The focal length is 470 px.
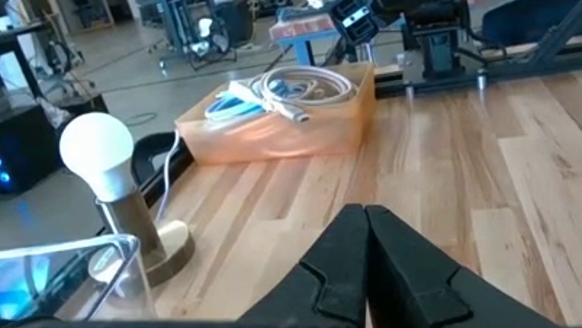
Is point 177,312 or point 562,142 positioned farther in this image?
point 562,142

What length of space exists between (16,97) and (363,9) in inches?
148.98

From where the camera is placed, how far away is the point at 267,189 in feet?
1.812

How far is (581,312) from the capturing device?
286 mm

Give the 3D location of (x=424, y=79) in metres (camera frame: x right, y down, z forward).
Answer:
(0.207, -0.131, 0.710)

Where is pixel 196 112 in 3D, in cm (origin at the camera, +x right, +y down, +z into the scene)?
(-13.9, -7.7, 71.2)

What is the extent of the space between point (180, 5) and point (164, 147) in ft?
14.281

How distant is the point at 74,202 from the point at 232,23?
254.9 centimetres

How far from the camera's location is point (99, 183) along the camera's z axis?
41.9 centimetres

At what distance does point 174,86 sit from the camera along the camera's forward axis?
14.122 feet

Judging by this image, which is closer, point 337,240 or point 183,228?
point 337,240

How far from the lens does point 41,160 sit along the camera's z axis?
3464 millimetres

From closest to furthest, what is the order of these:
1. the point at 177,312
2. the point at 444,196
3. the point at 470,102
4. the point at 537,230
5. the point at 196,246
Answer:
the point at 537,230 < the point at 177,312 < the point at 444,196 < the point at 196,246 < the point at 470,102

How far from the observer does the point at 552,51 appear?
65.6 cm

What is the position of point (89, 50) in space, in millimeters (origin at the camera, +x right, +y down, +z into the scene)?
(-1979, -1127, 4748)

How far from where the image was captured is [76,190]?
3.068 m

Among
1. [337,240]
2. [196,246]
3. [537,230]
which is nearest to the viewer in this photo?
[337,240]

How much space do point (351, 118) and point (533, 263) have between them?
0.981 ft

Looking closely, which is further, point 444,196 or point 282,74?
point 282,74

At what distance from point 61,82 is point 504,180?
4294mm

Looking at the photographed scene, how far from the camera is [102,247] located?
0.321m

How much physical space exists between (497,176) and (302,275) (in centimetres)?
42.8

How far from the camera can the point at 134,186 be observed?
0.445 meters
